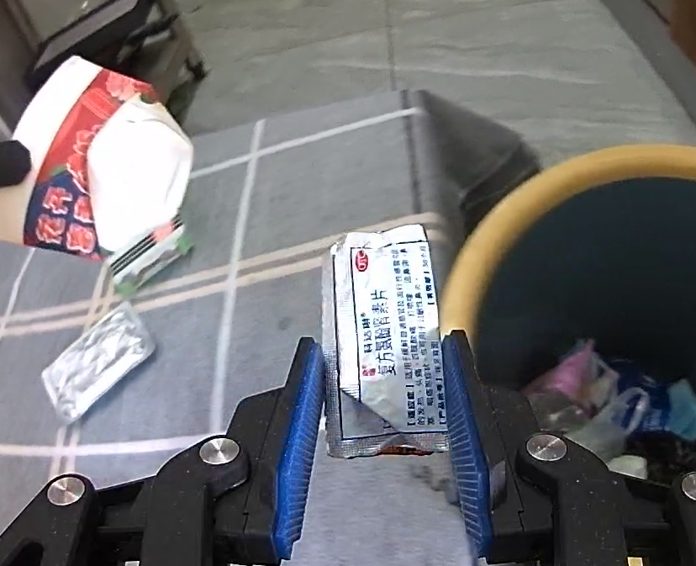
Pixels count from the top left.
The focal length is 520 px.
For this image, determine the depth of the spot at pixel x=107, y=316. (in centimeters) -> 36.5cm
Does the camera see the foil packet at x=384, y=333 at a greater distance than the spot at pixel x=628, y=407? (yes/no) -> no
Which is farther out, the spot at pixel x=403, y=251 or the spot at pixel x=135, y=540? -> the spot at pixel x=403, y=251
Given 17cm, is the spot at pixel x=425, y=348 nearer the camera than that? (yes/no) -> yes
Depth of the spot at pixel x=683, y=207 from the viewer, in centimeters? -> 28.1cm
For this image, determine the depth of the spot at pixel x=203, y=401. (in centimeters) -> 30.5cm
